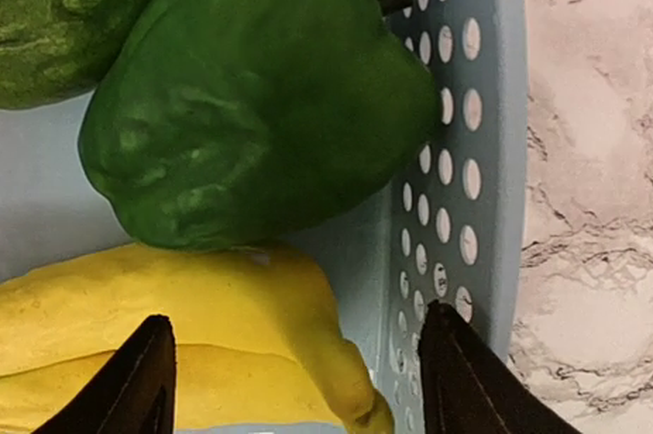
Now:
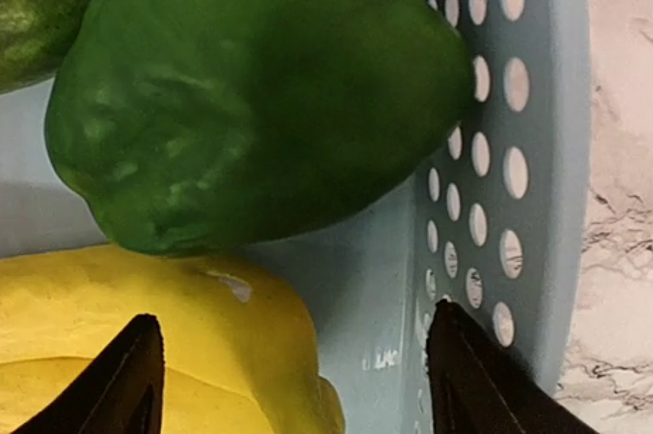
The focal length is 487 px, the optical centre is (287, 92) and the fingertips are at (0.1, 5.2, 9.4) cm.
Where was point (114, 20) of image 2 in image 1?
[154, 51]
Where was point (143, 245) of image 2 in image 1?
[166, 241]
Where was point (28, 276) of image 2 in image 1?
[63, 277]
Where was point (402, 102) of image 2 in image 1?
[385, 123]
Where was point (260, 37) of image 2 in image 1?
[275, 69]
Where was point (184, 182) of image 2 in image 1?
[205, 185]
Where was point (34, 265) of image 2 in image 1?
[68, 268]
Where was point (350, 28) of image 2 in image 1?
[346, 64]
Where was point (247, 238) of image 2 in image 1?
[256, 233]
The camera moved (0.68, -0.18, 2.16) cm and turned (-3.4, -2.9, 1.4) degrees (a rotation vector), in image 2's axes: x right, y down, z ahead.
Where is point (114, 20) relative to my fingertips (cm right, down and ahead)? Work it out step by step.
In image 1: (154, 51)
Lens distortion: small
With the camera's turn undone = (154, 51) rotated by (3.4, 2.9, -1.4) degrees = (178, 25)
Shift in x = 178 - 114 = 64 px
Pixels from centre = 178 - 287 = -109 px
Depth = (focal length * move right - pixels from centre * move ahead) / shift = (487 * 0.68 - (-109) * 2.16) / 64 = (331.16 - (-235.44)) / 64 = 566.6 / 64 = 8.9 cm
Right of the camera: about -3.3 cm
Down from the camera: about -1.4 cm
Offset = (right, down, depth) - fingertips = (-3.3, -1.4, 8.9) - (0.1, 5.2, 9.4) = (-3.4, -6.6, -0.5) cm
Would closing now pinch that exact spot? no
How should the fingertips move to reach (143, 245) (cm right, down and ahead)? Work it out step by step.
In image 1: (166, 241)
Lens distortion: significant, but it mostly cancels in the depth
With the camera's turn undone = (166, 241) rotated by (3.4, 2.9, -1.4) degrees = (197, 211)
Shift in x = 197 - 143 = 54 px
Pixels from centre = 197 - 287 = -90 px
Depth = (focal length * move right - pixels from centre * move ahead) / shift = (487 * 0.68 - (-90) * 2.16) / 54 = (331.16 - (-194.4)) / 54 = 525.56 / 54 = 9.7 cm
Right of the camera: about -3.1 cm
Down from the camera: about 3.3 cm
Offset = (right, down, depth) - fingertips = (-3.1, 3.3, 9.7) - (0.1, 5.2, 9.4) = (-3.2, -1.9, 0.3) cm
Would closing now pinch that exact spot? maybe
